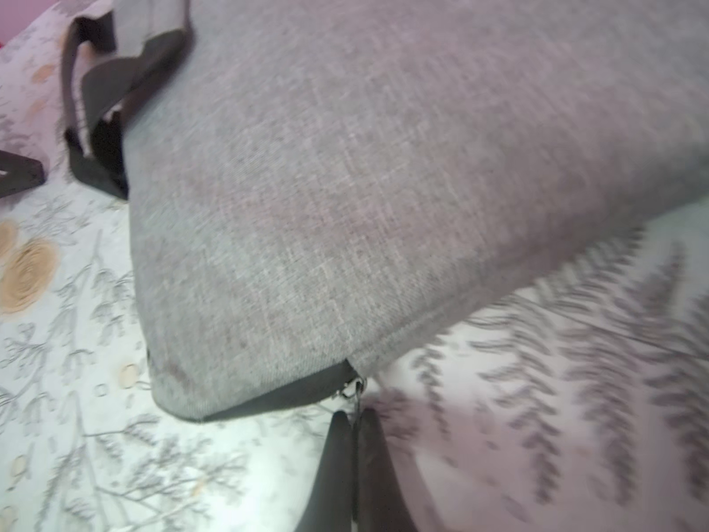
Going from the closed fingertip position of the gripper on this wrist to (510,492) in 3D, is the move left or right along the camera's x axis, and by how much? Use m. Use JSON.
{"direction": "right", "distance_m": 0.044}

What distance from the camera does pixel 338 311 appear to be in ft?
0.29

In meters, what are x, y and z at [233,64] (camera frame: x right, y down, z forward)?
(-0.048, -0.074, 0.116)

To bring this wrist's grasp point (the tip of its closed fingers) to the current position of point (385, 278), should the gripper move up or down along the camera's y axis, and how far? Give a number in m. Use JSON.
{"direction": "up", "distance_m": 0.047}

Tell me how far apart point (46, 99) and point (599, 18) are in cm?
33.8

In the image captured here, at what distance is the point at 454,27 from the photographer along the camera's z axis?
9.3 cm

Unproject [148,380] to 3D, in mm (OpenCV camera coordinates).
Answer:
(-86, 45, 125)

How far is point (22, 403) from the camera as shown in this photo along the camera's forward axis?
0.439 feet

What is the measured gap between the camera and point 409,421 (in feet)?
0.32

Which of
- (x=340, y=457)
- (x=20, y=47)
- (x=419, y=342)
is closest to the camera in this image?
(x=340, y=457)

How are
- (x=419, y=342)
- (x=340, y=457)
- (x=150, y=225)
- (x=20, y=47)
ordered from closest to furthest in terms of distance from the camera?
(x=340, y=457), (x=419, y=342), (x=150, y=225), (x=20, y=47)

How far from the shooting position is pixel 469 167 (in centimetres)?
8.6

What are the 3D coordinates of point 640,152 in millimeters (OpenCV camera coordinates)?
(79, -29, 83)

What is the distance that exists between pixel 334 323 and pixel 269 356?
2.3 cm

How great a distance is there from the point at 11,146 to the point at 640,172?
35.2 cm

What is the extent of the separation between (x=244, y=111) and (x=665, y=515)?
16.8 cm

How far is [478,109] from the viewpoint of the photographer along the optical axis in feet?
0.28

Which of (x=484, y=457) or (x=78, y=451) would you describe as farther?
(x=78, y=451)

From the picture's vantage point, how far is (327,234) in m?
0.09

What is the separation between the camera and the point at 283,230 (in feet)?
0.30

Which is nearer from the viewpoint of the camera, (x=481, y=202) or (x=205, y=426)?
(x=481, y=202)

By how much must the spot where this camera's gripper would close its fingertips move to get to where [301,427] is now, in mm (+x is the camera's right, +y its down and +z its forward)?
(-19, 3, 9)

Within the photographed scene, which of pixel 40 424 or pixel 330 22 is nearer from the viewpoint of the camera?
pixel 330 22

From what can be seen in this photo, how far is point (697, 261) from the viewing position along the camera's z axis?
0.10 m

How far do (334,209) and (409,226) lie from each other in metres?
0.02

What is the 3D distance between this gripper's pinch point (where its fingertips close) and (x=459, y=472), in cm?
3.3

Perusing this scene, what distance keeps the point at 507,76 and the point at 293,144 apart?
0.07 metres
